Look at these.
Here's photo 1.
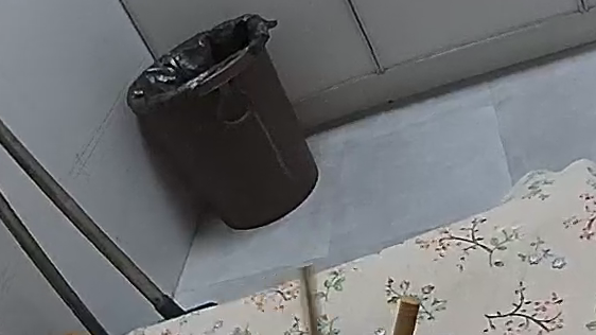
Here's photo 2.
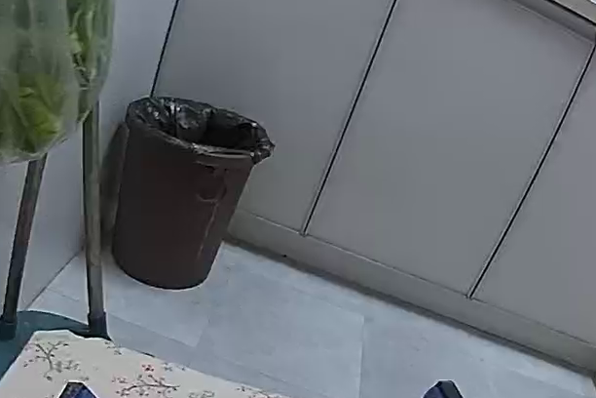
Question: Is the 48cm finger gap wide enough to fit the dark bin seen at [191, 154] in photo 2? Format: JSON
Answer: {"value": true}

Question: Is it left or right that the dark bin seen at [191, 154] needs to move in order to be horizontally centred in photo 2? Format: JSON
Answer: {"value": "right"}

